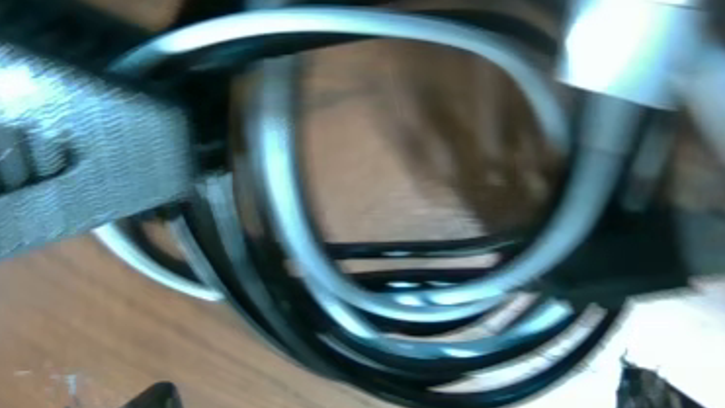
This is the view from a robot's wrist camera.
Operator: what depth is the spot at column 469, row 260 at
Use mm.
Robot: roughly 150 millimetres
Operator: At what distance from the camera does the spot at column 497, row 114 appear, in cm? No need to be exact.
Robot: roughly 14 centimetres
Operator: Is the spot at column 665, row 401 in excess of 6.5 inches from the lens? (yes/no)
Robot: no
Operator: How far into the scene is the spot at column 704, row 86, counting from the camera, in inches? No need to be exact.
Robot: roughly 5 inches
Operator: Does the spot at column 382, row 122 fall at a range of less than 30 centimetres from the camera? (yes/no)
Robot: yes
